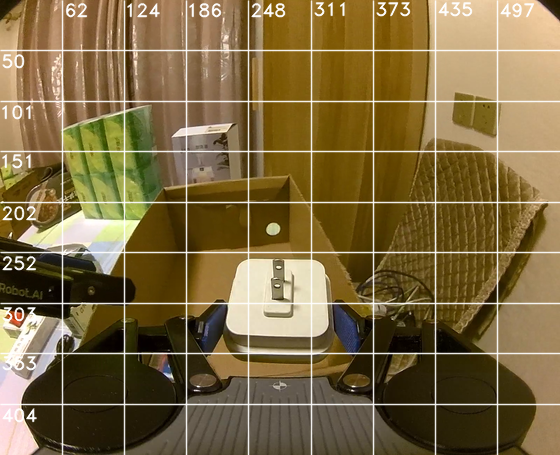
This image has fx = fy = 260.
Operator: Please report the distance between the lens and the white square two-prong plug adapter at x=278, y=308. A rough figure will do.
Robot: About 12 cm
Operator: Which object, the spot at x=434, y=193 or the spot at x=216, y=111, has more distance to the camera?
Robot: The spot at x=216, y=111
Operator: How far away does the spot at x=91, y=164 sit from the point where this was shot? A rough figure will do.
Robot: About 49 cm
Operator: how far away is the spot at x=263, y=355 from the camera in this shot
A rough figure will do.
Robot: About 12 cm
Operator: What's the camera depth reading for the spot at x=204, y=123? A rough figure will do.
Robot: About 135 cm
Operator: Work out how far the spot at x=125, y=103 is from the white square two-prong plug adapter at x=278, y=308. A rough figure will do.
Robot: About 160 cm
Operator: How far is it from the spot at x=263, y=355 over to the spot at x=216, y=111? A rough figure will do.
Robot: About 147 cm
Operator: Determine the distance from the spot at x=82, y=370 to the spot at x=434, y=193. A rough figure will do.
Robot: About 74 cm
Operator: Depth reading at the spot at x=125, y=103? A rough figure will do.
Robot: About 117 cm
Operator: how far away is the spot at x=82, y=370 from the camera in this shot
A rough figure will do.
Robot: About 5 cm
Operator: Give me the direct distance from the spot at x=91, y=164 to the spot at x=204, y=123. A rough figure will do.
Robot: About 99 cm
